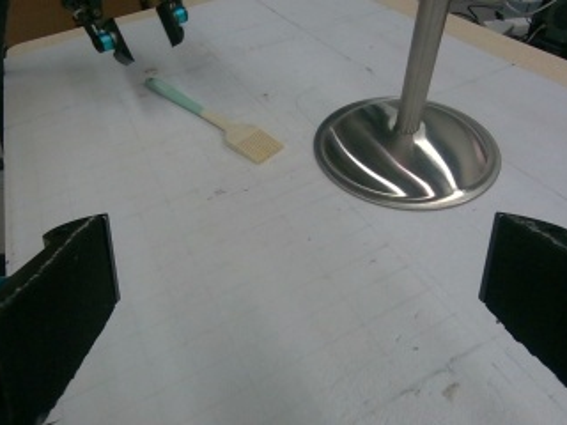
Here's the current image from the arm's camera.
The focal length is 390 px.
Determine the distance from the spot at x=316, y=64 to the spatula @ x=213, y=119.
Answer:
5.8 inches
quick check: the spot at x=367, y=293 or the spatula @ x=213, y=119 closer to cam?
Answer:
the spot at x=367, y=293
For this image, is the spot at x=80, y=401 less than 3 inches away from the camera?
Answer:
no
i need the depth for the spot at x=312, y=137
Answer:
13.6 inches
